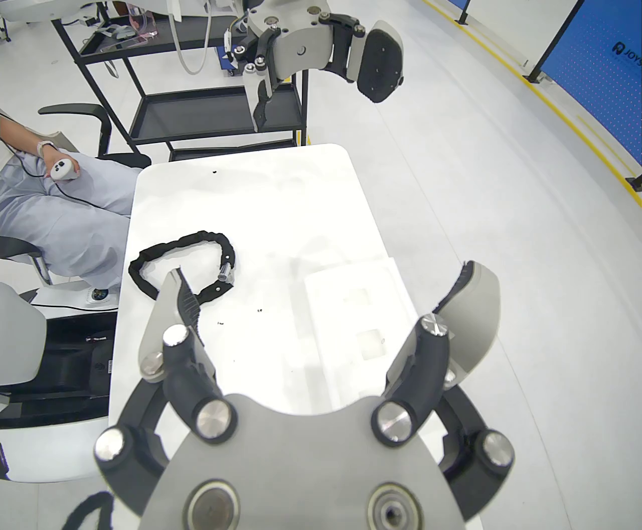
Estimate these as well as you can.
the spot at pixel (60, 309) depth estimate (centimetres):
71
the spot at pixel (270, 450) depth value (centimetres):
5
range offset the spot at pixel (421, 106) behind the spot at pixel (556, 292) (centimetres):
65
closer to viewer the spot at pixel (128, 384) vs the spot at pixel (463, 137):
spot at pixel (128, 384)
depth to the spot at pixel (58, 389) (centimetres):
65
